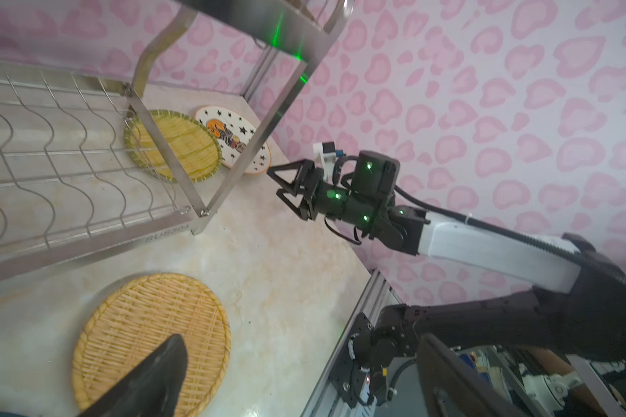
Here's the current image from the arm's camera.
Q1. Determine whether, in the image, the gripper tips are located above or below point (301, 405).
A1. Above

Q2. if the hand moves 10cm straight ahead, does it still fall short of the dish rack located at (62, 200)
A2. Yes

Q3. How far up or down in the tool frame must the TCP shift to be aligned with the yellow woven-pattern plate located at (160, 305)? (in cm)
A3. 17.6cm down

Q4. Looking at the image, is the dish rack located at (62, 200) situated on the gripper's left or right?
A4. Left

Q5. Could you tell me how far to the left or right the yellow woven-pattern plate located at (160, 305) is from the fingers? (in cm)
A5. 19.5cm to the left

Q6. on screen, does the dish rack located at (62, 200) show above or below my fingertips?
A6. Above

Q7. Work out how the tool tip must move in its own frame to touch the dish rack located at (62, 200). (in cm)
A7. 33.4cm to the left, then 5.3cm down, then 24.5cm forward

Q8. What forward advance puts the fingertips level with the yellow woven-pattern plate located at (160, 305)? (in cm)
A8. About 18.3cm

